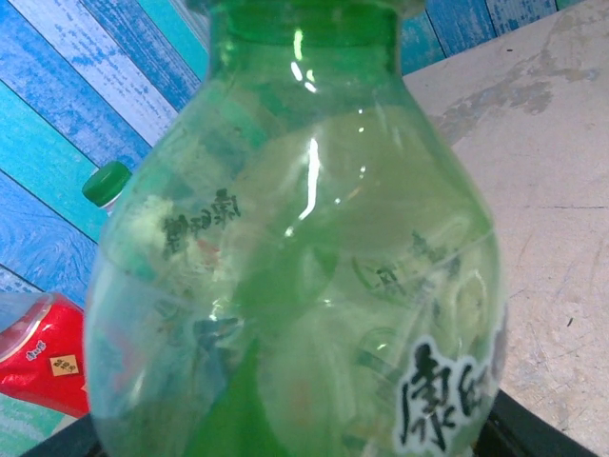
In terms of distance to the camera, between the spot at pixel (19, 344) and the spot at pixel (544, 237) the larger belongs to the spot at pixel (544, 237).
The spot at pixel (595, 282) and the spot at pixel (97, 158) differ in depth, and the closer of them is the spot at pixel (595, 282).
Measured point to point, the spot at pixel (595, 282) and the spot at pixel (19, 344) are 35.3 centimetres apart.
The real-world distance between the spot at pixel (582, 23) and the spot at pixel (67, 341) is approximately 60.0 centimetres.
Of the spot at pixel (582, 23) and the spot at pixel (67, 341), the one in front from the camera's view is the spot at pixel (67, 341).
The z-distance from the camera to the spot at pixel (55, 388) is 23.1 centimetres.
